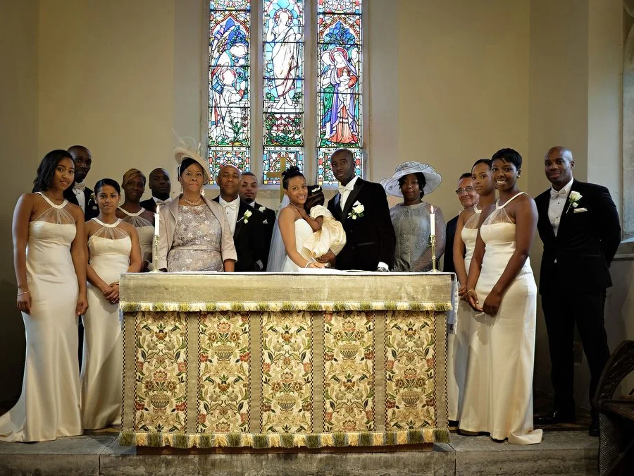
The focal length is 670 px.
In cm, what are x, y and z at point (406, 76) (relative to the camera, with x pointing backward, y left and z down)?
(-783, -104, -189)

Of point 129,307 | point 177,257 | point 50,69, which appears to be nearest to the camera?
point 129,307

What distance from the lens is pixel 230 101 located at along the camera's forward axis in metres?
8.22

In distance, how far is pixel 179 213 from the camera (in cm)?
479

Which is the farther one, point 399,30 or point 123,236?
point 399,30

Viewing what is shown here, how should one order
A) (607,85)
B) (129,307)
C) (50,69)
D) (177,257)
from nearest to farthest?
(129,307) → (177,257) → (607,85) → (50,69)

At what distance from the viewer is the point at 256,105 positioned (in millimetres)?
8223

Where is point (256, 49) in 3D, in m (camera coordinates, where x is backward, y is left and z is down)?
(-8.26, 0.76, -2.34)

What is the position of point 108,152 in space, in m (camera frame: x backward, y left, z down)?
(-7.52, 2.36, -0.96)

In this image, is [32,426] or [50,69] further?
[50,69]

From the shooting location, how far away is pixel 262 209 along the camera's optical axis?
5.94 meters

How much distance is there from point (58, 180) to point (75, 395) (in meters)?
1.46

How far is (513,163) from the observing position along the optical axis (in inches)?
177

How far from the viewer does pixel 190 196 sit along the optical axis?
4.84 meters

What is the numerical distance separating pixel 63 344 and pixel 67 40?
440 cm

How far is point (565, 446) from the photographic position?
4.22 metres

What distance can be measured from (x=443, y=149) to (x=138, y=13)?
3.87 m

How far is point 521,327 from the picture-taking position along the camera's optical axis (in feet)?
14.4

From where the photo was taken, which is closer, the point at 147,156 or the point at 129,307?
the point at 129,307

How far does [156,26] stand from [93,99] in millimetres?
1124

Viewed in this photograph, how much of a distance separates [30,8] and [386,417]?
597 cm

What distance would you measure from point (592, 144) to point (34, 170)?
5.62 meters

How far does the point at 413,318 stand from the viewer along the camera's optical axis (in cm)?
394
